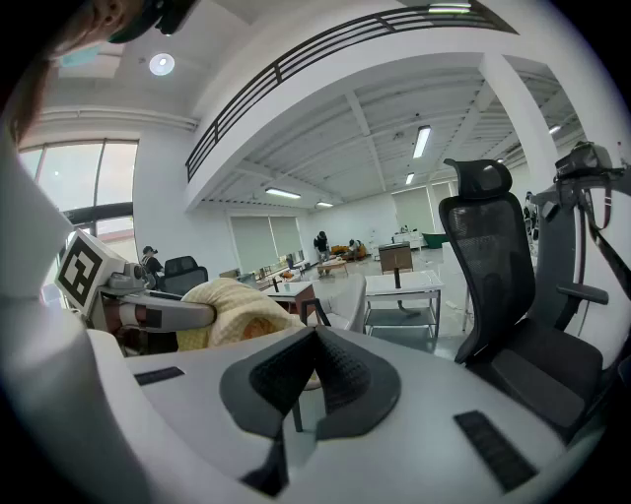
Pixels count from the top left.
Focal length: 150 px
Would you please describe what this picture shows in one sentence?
A wide-angle view from a robot gripper shows a bright, white-walled workspace with tables, office chairs, a pale yellow cloth near another robotic device, and a railed upper level.
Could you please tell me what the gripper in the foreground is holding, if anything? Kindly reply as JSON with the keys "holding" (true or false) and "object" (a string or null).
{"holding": false, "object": null}
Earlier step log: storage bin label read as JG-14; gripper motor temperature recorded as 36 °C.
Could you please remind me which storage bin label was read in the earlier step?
The storage bin label was read as JG-14.
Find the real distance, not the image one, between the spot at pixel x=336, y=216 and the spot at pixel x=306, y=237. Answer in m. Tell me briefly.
Straight line: 1.51 m.
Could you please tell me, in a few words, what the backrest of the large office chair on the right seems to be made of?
Black mesh fabric.
